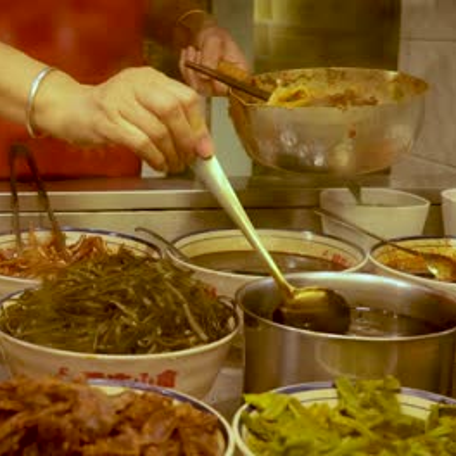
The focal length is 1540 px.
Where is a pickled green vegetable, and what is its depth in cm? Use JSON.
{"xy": [120, 308], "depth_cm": 139.1}
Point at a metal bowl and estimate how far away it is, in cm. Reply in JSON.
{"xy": [332, 123], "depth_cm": 161.3}
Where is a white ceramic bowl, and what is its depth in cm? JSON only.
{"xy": [118, 365], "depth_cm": 130.8}
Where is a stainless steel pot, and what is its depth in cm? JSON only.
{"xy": [354, 351], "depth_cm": 130.4}
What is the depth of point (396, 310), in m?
1.452
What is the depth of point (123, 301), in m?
1.409
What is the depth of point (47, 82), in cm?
155.1
